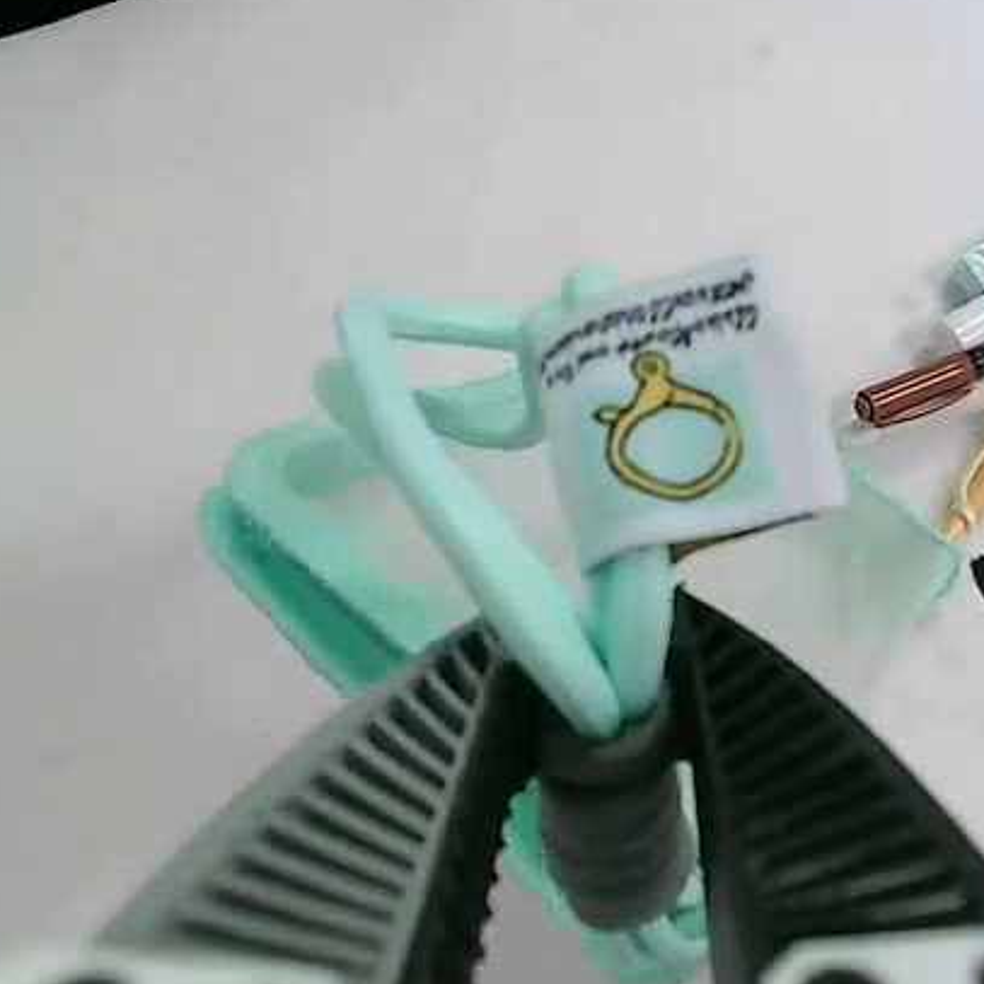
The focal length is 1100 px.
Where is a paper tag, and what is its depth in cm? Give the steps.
Pixel: (685, 421)
Opposite edges: (549, 442), (804, 378)
Span in the image = sqrt((804 - 549)^2 + (442 - 378)^2) = 263 px
Real span: about 2.9 cm
Depth = focal length * real span / span in the image = 1100 * 2.9 / 263 = 12.1 cm
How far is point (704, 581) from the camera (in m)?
0.351
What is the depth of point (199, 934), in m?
0.084
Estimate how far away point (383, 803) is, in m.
0.096
